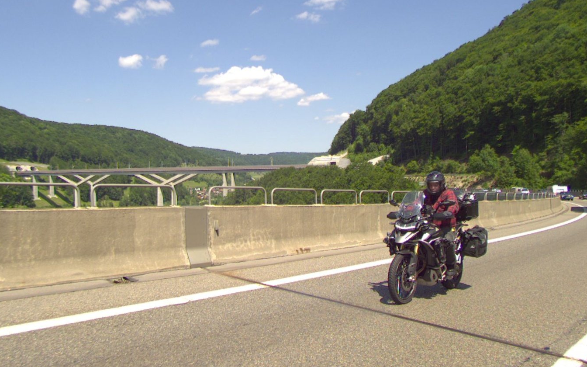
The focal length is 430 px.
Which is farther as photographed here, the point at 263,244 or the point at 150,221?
the point at 263,244

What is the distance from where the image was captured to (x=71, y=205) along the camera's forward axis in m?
6.95

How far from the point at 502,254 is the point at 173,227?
778cm

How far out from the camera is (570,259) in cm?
1064

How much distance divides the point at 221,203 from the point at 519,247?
27.6ft

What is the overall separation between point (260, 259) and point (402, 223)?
3.71 meters

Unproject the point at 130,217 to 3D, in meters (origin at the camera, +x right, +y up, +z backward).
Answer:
(-2.94, -0.59, -7.53)

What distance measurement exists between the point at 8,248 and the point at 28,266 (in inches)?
15.6

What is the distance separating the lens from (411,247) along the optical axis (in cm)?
622

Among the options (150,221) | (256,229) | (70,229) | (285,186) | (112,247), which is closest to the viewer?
(70,229)

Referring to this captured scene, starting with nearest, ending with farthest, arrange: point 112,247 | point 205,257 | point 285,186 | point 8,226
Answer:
point 8,226
point 112,247
point 205,257
point 285,186

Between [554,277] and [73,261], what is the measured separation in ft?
27.3

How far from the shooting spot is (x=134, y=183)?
25.4 feet

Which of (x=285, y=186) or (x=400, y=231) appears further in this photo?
(x=285, y=186)

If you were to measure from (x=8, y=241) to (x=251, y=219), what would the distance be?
4.91 meters

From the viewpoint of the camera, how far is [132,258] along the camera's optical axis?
7469 mm

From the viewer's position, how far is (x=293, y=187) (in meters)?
10.9

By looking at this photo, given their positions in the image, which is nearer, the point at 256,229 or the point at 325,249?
the point at 256,229

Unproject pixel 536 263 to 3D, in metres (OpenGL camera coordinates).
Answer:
(5.03, -1.62, -9.71)

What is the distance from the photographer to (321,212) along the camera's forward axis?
37.8ft

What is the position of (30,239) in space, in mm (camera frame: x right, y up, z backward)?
(-4080, -834, -6308)

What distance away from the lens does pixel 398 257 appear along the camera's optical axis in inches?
241

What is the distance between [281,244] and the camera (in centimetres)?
1021
